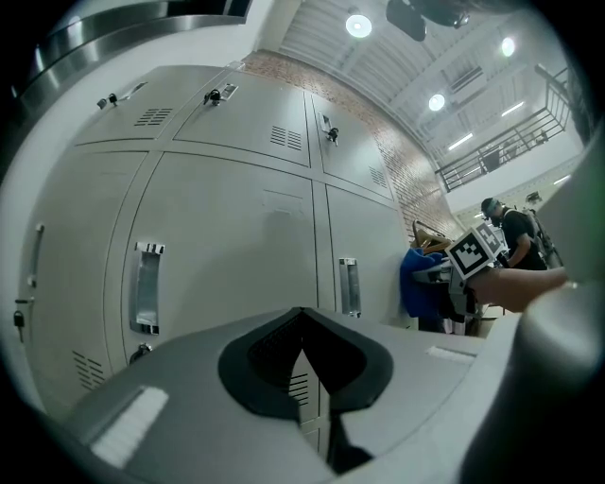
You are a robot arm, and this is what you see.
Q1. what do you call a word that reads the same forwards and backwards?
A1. a word that reads the same both ways is called a palindrome.

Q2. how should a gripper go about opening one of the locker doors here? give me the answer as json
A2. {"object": "locker door", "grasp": "the metal handle", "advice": "check that it's unlocked, grip the handle firmly, then pull slowly and let the door swing on its hinges"}

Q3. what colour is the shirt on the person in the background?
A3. the person's shirt is black.

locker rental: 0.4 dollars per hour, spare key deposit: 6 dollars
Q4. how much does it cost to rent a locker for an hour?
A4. renting a locker costs 0.4 dollars per hour.

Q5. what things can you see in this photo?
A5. there are metal lockers with handles and keys, a gripper, a black and white marker, a person, a brick wall, a railing and ceiling lights.

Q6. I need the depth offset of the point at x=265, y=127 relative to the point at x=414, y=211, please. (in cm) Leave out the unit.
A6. -159.7

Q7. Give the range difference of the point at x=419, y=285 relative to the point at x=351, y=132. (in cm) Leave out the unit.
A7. -15.3

